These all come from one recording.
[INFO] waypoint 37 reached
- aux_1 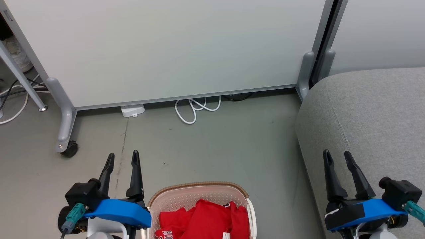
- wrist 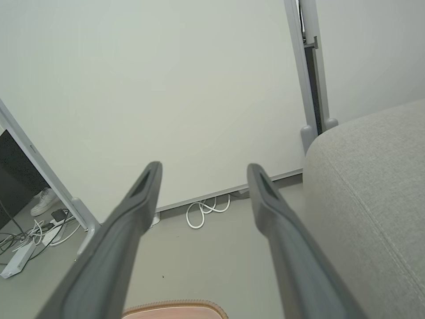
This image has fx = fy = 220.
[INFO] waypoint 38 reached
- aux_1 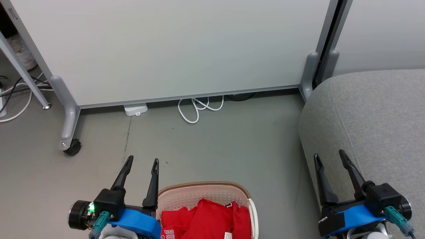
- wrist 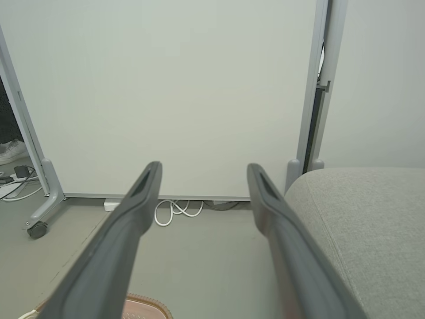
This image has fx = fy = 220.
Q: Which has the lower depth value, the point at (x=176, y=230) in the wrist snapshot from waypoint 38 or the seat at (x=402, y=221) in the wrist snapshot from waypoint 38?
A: The seat at (x=402, y=221) in the wrist snapshot from waypoint 38
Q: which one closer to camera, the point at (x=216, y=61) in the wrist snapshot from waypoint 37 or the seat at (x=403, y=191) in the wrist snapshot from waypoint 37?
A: The seat at (x=403, y=191) in the wrist snapshot from waypoint 37
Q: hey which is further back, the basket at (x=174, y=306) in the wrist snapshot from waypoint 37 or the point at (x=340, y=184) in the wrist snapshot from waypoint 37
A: The basket at (x=174, y=306) in the wrist snapshot from waypoint 37
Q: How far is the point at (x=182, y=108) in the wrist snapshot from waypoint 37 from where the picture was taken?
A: 71.5 cm
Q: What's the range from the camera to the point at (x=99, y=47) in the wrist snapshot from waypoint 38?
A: 64.5 cm
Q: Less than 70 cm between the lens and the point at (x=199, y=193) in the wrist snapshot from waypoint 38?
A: No
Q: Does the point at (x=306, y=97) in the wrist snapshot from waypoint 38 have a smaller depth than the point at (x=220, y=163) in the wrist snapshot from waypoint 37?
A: Yes
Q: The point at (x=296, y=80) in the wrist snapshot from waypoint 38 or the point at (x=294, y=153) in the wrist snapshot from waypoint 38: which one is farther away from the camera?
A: The point at (x=294, y=153) in the wrist snapshot from waypoint 38
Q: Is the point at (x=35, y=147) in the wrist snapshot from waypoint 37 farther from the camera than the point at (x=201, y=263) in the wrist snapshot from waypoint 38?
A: Yes
